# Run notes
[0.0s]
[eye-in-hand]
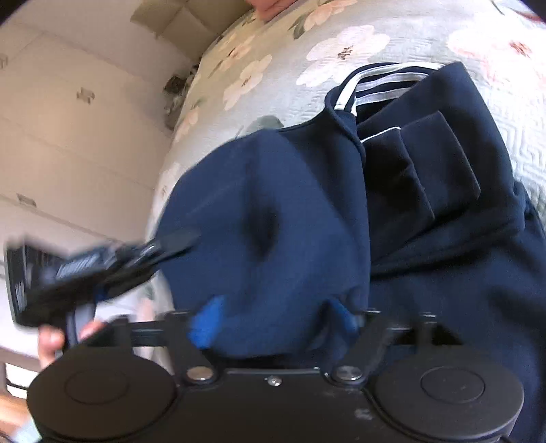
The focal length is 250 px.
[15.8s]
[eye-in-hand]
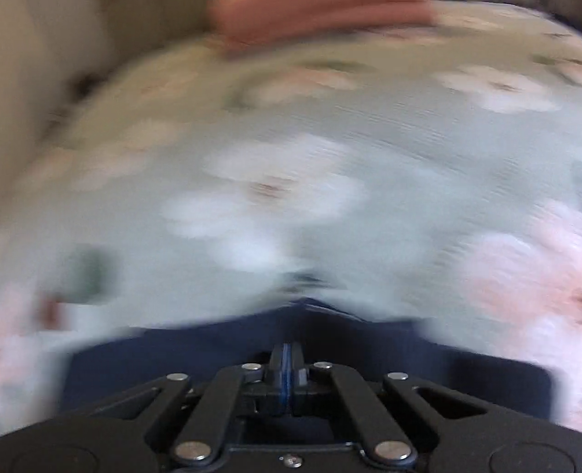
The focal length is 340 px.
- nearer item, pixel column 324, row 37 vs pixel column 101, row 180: pixel column 101, row 180
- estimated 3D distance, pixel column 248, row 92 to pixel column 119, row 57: 114 centimeters
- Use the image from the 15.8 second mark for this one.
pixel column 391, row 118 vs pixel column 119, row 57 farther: pixel column 119, row 57
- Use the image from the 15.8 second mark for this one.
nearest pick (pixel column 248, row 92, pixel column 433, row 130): pixel column 433, row 130
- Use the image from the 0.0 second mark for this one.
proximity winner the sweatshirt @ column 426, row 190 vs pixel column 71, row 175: the sweatshirt @ column 426, row 190
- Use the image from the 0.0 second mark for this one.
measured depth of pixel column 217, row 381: 5 centimeters
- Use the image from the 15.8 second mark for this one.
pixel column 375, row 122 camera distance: 40 centimeters
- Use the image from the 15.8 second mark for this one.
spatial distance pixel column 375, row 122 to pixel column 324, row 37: 52 centimeters
